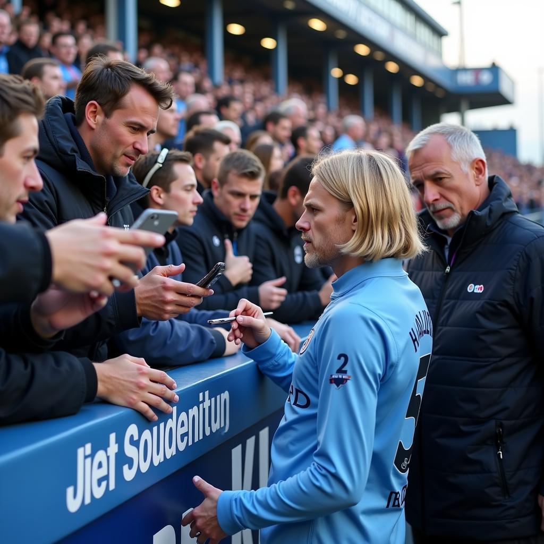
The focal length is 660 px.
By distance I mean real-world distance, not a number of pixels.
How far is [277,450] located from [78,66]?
318 inches

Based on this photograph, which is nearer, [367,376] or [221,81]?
[367,376]

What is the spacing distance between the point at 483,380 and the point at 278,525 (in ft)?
3.34

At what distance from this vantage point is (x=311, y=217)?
1.97 m

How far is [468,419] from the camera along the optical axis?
2486 mm

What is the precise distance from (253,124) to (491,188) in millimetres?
7949

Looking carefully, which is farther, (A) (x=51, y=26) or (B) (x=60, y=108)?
(A) (x=51, y=26)

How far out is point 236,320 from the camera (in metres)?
2.25

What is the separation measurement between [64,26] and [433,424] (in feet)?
29.0

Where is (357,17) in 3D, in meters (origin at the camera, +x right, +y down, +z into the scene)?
(2.74, -8.17, 21.36)

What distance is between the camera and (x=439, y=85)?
34.7m

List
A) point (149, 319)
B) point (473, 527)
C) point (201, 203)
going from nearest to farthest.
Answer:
point (149, 319)
point (473, 527)
point (201, 203)

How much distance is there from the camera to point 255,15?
19.9m

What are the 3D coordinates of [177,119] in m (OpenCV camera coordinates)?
(-0.76, -1.23, 5.37)

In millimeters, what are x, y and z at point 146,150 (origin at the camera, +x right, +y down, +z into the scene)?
(-463, -447, 2445)

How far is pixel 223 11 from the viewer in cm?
1909

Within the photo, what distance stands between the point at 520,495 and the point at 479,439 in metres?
0.25

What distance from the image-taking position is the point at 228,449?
8.05ft

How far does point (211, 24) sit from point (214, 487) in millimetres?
15180

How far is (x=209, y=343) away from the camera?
255cm

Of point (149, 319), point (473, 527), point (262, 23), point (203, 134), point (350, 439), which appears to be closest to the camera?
point (350, 439)

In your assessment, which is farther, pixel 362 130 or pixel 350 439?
pixel 362 130

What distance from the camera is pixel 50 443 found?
4.79ft
